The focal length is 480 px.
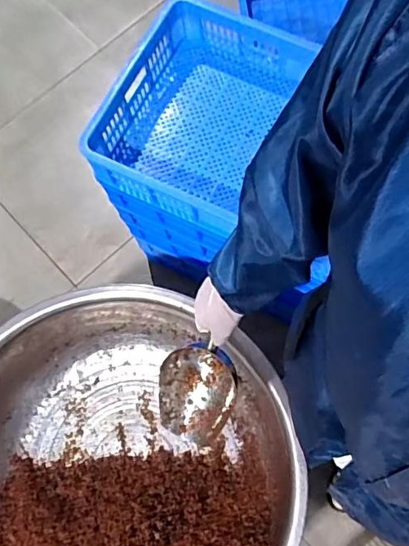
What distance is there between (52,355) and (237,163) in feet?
1.914

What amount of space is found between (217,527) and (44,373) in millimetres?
506

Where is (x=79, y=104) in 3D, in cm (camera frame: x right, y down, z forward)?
(-39.8, -53.5, 163.4)

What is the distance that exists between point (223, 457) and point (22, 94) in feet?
4.339

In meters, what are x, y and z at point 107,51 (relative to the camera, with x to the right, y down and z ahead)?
(-0.310, -0.708, 1.652)

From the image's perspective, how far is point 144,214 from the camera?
106.9 cm

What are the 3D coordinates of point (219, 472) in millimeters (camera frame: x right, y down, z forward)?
(32, 436, 1007)

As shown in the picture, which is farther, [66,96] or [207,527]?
[66,96]

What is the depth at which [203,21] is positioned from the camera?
1.029m

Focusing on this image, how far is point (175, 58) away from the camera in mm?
1064

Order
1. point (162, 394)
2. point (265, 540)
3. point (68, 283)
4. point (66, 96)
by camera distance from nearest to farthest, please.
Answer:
point (162, 394) → point (265, 540) → point (68, 283) → point (66, 96)

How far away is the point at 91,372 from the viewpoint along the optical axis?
3.651ft

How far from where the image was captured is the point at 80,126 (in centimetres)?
161.0

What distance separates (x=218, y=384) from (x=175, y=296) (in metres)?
0.250

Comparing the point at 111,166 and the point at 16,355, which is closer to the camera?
the point at 111,166

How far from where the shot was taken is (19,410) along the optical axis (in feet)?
3.502

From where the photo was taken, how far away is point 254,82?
3.433ft

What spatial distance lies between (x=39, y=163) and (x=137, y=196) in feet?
2.347

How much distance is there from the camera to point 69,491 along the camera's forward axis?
0.996 m

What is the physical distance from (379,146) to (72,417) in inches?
40.57

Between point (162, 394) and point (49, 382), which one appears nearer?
point (162, 394)

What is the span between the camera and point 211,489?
3.237 ft

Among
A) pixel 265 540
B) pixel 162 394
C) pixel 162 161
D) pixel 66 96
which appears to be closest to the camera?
pixel 162 394
